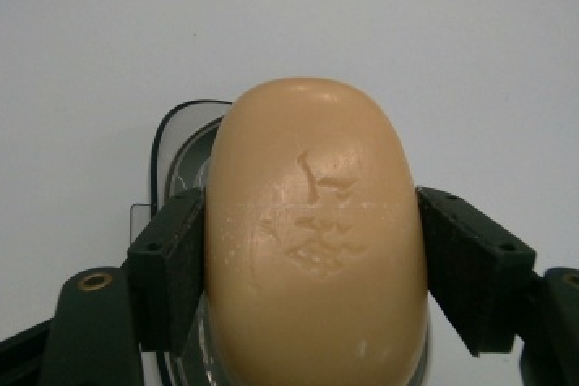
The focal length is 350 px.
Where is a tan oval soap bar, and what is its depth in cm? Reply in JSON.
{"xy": [315, 276], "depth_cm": 7.9}
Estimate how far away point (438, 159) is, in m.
0.204
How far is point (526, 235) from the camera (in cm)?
18.4
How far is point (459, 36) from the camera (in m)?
0.257
